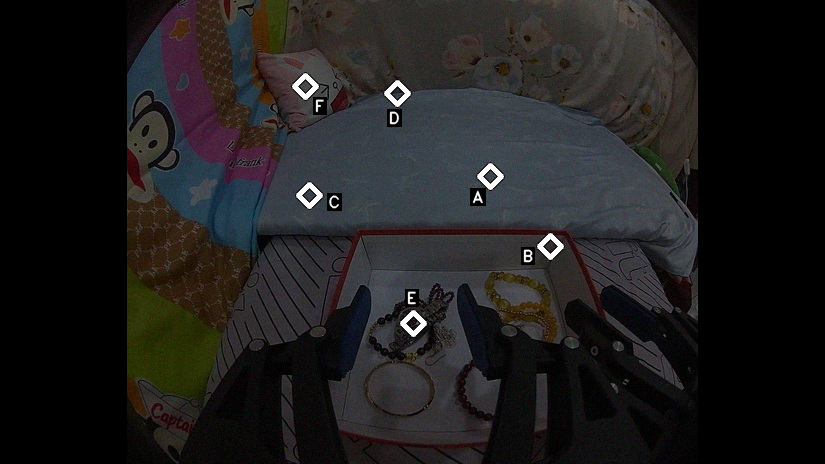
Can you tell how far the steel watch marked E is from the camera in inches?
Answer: Roughly 7.2 inches.
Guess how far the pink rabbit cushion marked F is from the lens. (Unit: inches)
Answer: It's roughly 22.2 inches from the lens.
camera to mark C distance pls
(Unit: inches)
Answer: Mark C sits about 12.5 inches away.
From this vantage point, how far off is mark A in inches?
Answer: Mark A sits about 13.0 inches away.
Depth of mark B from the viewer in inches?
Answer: Looks like 8.3 inches.
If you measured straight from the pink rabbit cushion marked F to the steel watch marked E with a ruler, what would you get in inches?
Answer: Roughly 30.8 inches.
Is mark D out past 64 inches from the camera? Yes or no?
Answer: No
